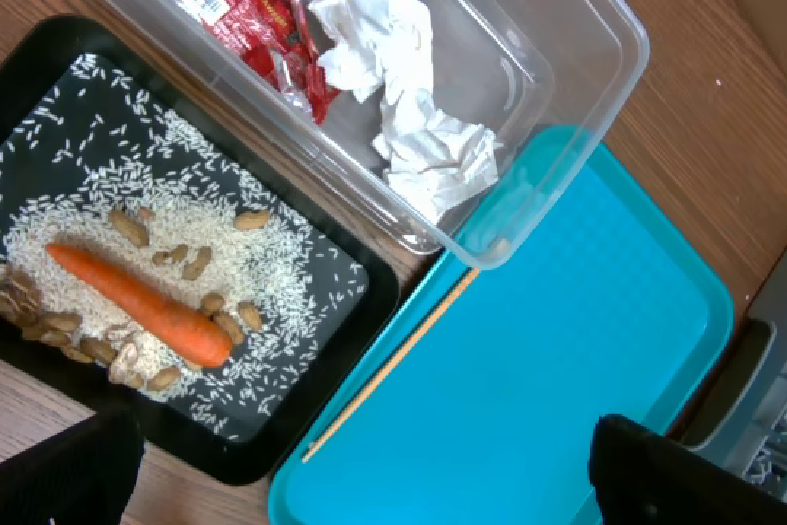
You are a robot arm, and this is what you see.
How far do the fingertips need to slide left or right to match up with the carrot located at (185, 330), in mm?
118 mm left, roughly.

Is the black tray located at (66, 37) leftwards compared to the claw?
Yes

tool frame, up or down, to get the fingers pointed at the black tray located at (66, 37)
Go up.

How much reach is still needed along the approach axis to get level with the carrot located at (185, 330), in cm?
18.5 cm in the pointing direction.

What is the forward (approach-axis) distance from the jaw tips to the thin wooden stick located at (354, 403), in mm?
217 mm ahead.

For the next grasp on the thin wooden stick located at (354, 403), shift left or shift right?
Left, as far as I can tell.

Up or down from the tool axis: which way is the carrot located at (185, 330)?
The gripper should go down.

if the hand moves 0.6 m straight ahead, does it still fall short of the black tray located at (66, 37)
No

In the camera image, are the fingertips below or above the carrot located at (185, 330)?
The fingertips appear below the carrot located at (185, 330) in the camera image.

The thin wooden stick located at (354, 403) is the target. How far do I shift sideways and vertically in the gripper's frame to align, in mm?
It's 10 mm left and 191 mm down.

